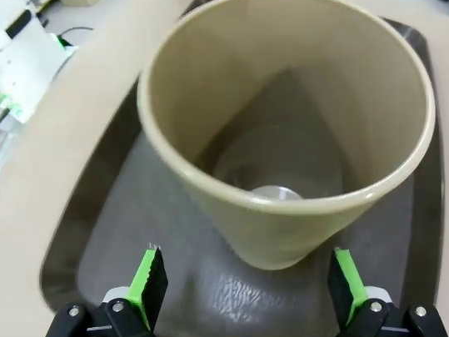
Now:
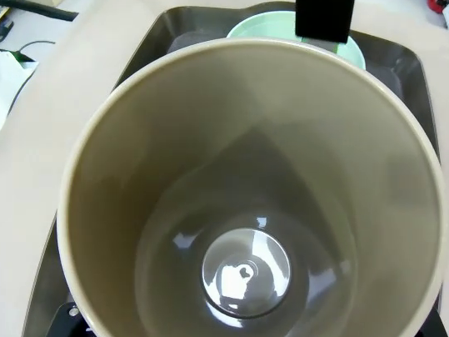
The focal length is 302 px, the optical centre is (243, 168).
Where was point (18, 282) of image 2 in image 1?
[48, 217]
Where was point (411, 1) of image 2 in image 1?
[436, 6]
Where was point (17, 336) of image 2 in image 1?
[37, 268]
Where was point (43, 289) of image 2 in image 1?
[72, 215]
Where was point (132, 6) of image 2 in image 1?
out of view
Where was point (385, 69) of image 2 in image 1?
hidden
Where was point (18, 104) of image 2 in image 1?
[62, 75]
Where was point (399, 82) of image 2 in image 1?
hidden
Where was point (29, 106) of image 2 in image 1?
[73, 72]
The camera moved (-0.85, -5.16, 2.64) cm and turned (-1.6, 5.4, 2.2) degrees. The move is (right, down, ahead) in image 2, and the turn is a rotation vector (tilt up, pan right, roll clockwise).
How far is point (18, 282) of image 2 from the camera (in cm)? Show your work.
Same point in image 1: (48, 217)
Lens distortion: too large to triangulate
Estimated depth ~ 19.7 cm
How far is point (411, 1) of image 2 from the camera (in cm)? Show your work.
Same point in image 1: (436, 6)
Lens distortion: too large to triangulate
Estimated depth ~ 187.1 cm
